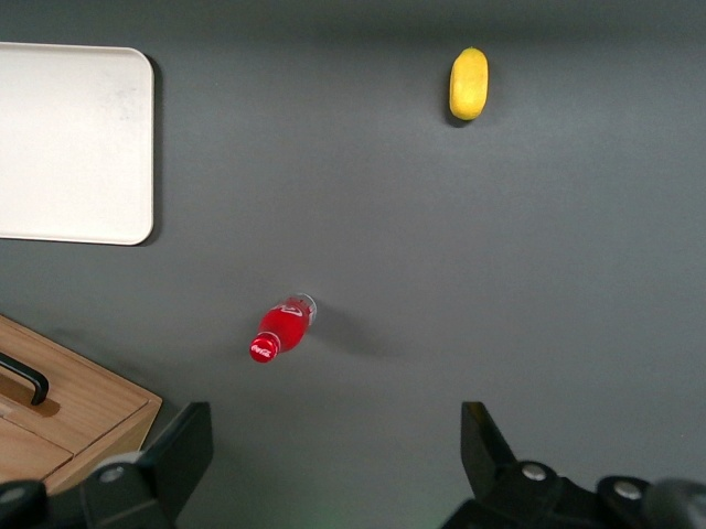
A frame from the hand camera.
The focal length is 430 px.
Operator: How far away from the viewer does the cabinet at (78,419) sit? Measure in cm. A rough figure will do.
Robot: Looks like 53 centimeters.
Operator: Judging from the image, how far is the cabinet at (78,419) from the spot at pixel (602,234)? Measure in cm. A rough figure will do.
Robot: Roughly 74 centimeters.
Operator: Quick one: depth of the spot at pixel (241,201)? Measure in cm. A rough figure will do.
Robot: Depth: 61 centimeters.
